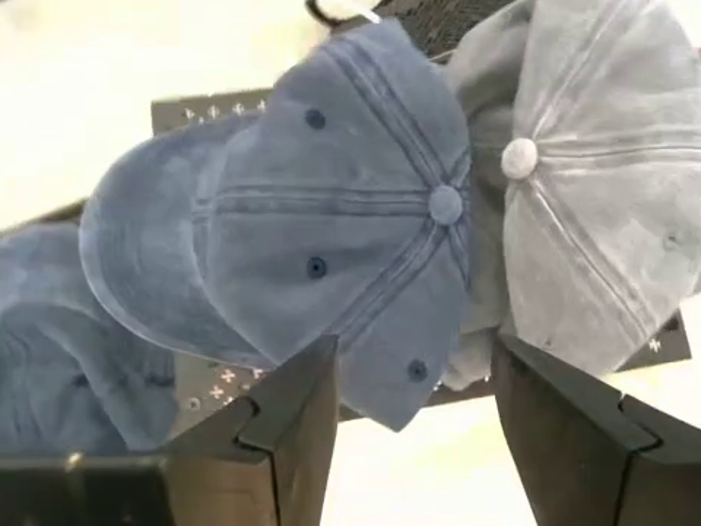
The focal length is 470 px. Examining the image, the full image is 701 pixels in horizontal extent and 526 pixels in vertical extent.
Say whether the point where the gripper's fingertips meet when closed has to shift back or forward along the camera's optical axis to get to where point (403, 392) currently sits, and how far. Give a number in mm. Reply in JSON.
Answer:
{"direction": "forward", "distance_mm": 99}

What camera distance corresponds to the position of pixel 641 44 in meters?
0.173

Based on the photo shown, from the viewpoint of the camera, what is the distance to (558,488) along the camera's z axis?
74 mm

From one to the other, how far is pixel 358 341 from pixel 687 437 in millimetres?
153

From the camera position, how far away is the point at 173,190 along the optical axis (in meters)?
0.255

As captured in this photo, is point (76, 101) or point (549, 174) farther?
point (76, 101)

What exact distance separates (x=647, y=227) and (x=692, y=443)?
0.466 feet

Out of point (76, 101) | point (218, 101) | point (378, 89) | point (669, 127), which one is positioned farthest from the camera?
point (76, 101)

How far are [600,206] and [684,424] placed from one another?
0.433ft

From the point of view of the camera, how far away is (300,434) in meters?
0.070

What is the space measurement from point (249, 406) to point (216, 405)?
225 mm

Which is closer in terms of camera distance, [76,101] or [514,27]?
[514,27]

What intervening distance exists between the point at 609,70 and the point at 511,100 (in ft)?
0.197

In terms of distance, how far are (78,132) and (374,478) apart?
4.347 ft

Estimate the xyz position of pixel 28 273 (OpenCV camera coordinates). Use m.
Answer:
(-0.243, 0.008, 0.365)

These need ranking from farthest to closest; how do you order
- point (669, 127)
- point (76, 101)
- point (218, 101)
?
point (76, 101)
point (218, 101)
point (669, 127)

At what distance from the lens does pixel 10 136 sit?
1.326 m

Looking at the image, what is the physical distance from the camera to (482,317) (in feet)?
0.759

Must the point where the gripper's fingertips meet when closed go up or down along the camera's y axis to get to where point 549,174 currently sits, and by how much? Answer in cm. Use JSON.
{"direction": "up", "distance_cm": 5.5}

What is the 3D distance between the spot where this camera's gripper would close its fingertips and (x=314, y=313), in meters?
0.104

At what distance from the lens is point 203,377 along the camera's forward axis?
0.281 m

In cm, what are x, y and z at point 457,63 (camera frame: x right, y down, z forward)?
(5.5, -10.1, 23.8)

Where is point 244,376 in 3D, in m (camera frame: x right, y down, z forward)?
(-0.063, 0.067, 0.283)

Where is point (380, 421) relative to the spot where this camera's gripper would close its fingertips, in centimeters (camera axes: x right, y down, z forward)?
(-0.1, 5.2, 10.5)

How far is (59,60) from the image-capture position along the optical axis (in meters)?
1.371

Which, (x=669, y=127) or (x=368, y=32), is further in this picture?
(x=368, y=32)

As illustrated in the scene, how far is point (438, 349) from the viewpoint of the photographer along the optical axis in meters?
0.209
